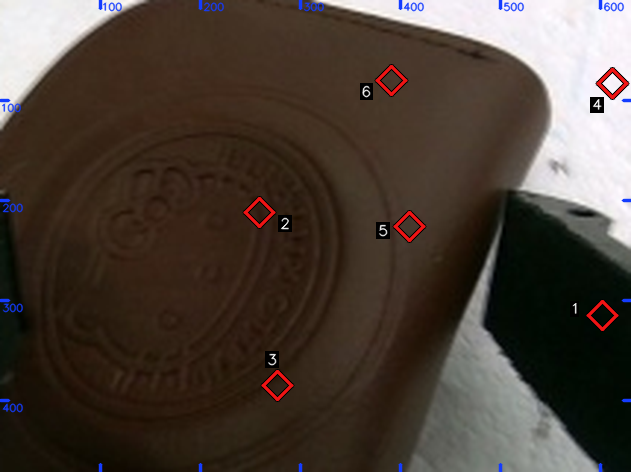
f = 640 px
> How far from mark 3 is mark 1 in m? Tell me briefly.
Roughly 0.040 m in a straight line.
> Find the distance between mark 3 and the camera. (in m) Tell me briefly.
0.086 m or so.
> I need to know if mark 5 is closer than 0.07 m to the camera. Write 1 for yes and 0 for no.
0
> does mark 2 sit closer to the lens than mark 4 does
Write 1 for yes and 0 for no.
1
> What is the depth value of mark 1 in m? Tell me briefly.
Depth: 0.081 m.
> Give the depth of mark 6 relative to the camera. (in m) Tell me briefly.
About 0.104 m.
